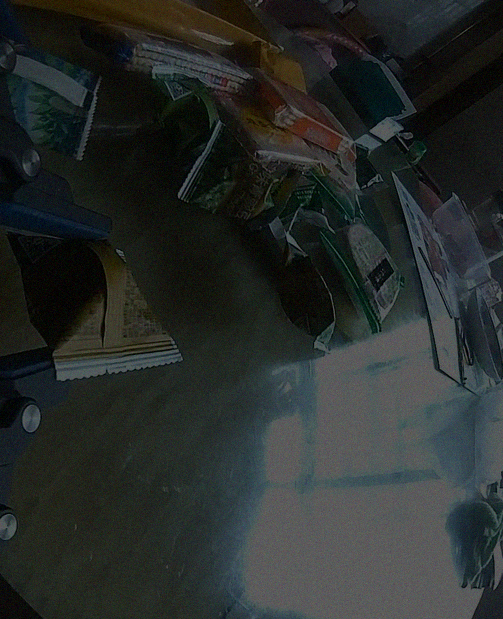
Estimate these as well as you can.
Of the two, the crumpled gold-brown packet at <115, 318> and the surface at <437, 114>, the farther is the surface at <437, 114>.
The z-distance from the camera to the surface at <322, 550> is 0.20 meters.
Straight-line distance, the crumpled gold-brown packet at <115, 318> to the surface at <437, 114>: 2.07 meters.
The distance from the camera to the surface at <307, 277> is 0.20 meters.
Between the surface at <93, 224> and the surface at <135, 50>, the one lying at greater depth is the surface at <135, 50>.
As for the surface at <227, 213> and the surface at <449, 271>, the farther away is the surface at <449, 271>.
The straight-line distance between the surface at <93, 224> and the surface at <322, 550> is 0.23 meters.
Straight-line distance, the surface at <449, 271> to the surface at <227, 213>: 0.52 meters.
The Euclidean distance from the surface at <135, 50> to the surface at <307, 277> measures 0.16 meters.
